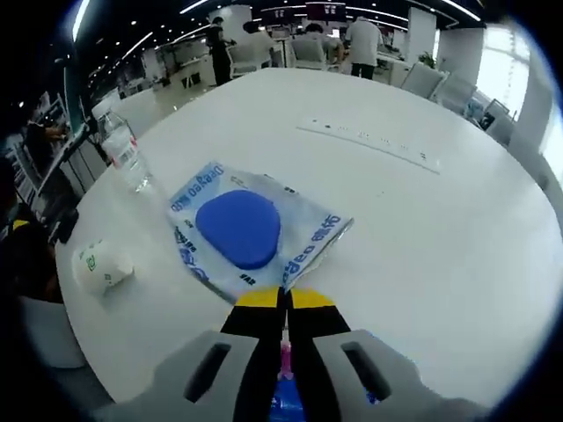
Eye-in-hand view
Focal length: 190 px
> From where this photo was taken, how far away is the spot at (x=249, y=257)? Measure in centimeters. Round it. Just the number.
16
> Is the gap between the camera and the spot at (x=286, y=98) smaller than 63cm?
Yes
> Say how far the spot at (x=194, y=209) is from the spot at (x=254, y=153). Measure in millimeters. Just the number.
136
